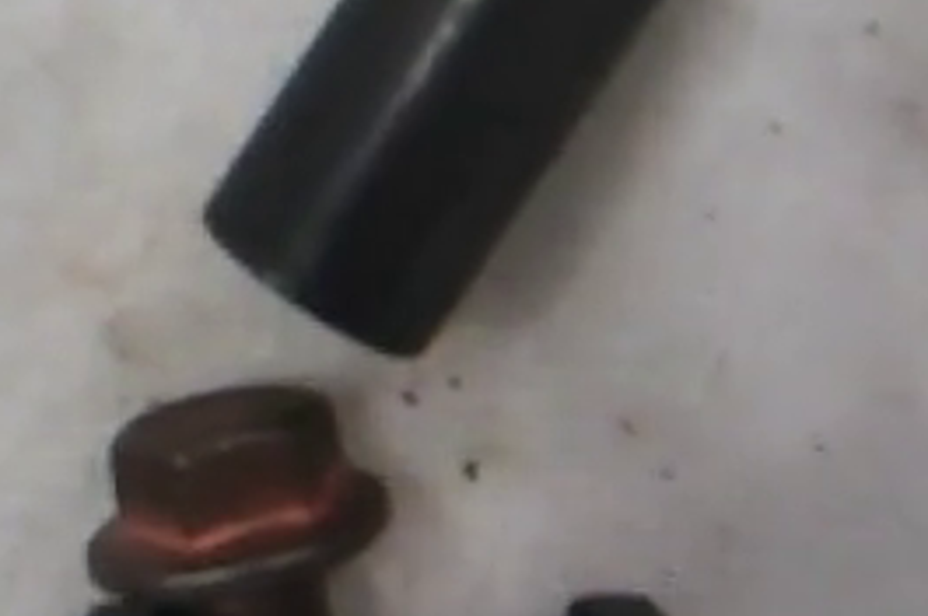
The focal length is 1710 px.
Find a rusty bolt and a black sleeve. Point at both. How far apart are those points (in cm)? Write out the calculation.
Rusty bolt: pixel (243, 530), depth ~ 10.8 cm
Black sleeve: pixel (453, 68), depth ~ 10.5 cm
Gap in the image plane ~ 3.2 cm
Depth gap = 10.8 - 10.5 = 0.3 cm
Distance = sqrt(gap in the image plane**2 + depth gap**2) = sqrt(3.2**2 + 0.3**2) = 3.2 cm
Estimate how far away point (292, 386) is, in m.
0.119
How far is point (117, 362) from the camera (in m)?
0.124
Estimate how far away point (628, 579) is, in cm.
12.3
